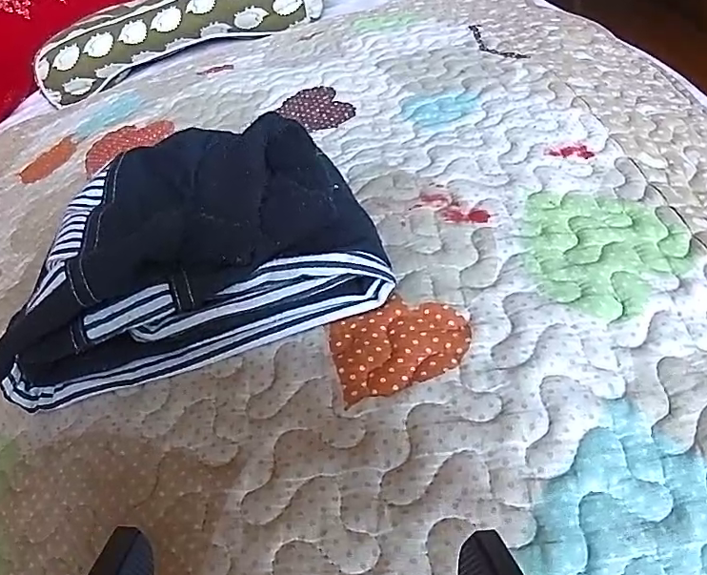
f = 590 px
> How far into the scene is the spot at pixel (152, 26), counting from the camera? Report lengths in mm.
711mm
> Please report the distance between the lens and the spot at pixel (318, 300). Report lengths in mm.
252mm
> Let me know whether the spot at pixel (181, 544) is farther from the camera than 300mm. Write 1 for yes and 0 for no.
0
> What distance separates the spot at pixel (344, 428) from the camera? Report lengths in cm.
20.8cm
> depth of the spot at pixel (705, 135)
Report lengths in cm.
31.0cm
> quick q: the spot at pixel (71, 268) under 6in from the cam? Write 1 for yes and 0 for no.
0
